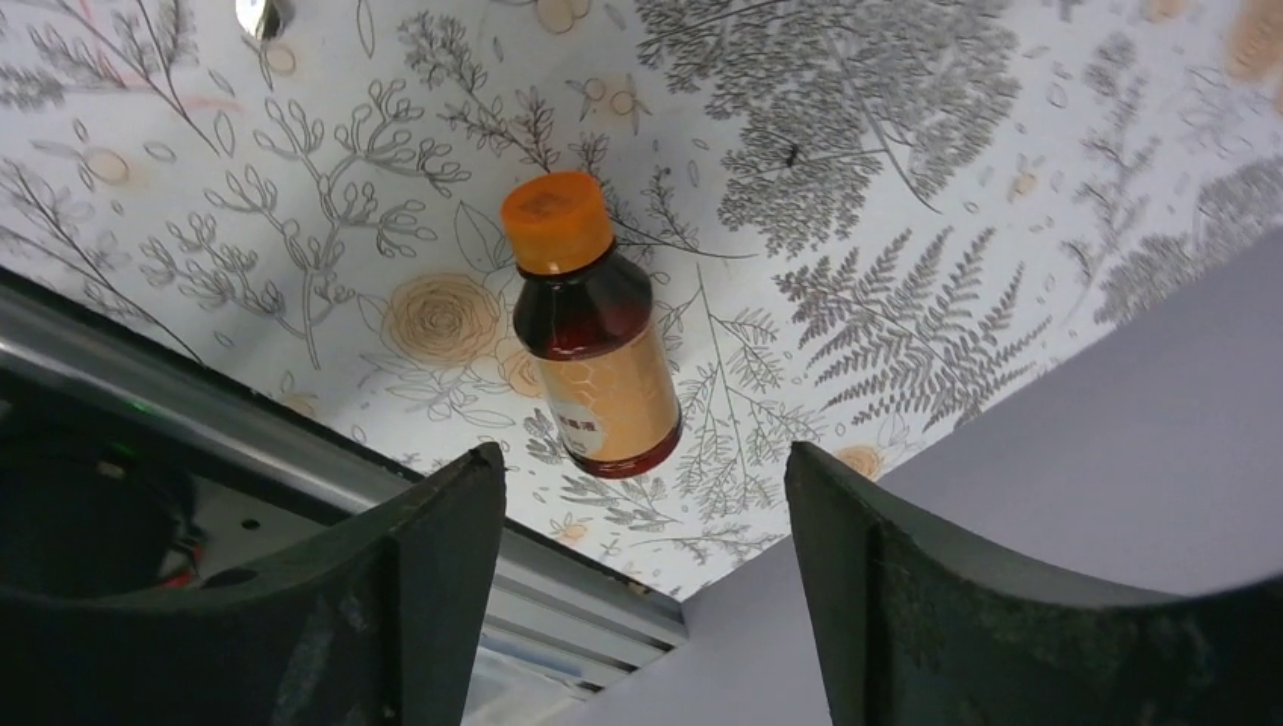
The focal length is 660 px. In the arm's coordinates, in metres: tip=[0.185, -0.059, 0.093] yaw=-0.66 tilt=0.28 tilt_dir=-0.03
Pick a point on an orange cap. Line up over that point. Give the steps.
Orange cap: at (554, 215)
Where the gripper would land: (616, 360)
Gap right in the image ≈ -0.012 m
Gap up in the image ≈ 0.039 m
Image right, in the arm's axes = (cos(yaw), sin(yaw)) = (cos(-0.66), sin(-0.66)) = (0.790, -0.613)
Image up, in the arm's axes = (-sin(yaw), cos(yaw)) = (0.613, 0.790)
Move = gap right * image right + gap up * image up = -0.012 * (0.790, -0.613) + 0.039 * (0.613, 0.790) = (0.014, 0.038) m
Target = tip + move = (0.185, -0.059) + (0.014, 0.038) = (0.199, -0.021) m
Length of the move = sqrt(0.014^2 + 0.038^2) = 0.040 m
Lined up already (within 0.02 m)? 0.040 >= 0.02, so no
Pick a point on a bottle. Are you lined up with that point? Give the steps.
Bottle: at (590, 339)
Where the gripper would land: (616, 360)
Gap right in the image ≈ -0.007 m
Gap up in the image ≈ 0.007 m
Image right, in the arm's axes = (cos(yaw), sin(yaw)) = (cos(-0.66), sin(-0.66)) = (0.790, -0.613)
Image up, in the arm's axes = (-sin(yaw), cos(yaw)) = (0.613, 0.790)
Move = gap right * image right + gap up * image up = -0.007 * (0.790, -0.613) + 0.007 * (0.613, 0.790) = (-0.001, 0.010) m
Target = tip + move = (0.185, -0.059) + (-0.001, 0.010) = (0.184, -0.049) m
Length of the move = sqrt((-0.001)^2 + 0.010^2) = 0.010 m
Lined up (within 0.02 m)? 0.010 < 0.02, so yes
